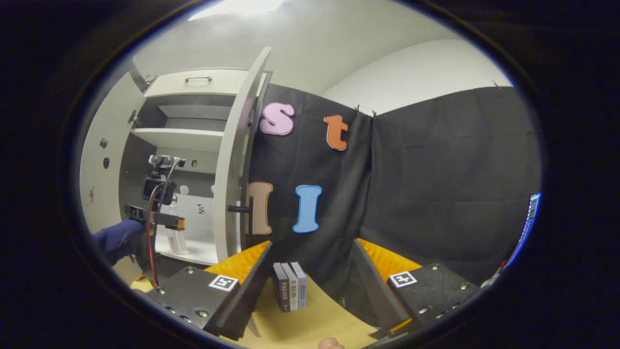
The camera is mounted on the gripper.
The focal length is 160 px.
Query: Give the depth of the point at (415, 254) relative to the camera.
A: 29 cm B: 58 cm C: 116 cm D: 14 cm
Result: B
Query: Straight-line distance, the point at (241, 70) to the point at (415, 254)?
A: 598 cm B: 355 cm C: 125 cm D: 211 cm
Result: C
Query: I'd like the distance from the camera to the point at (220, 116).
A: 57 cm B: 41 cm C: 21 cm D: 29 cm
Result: A
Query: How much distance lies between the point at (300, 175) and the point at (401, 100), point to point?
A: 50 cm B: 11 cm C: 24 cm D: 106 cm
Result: D
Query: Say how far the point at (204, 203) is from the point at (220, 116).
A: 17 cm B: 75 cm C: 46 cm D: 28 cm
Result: C
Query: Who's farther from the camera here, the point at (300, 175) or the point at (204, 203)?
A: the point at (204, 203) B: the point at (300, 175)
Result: B
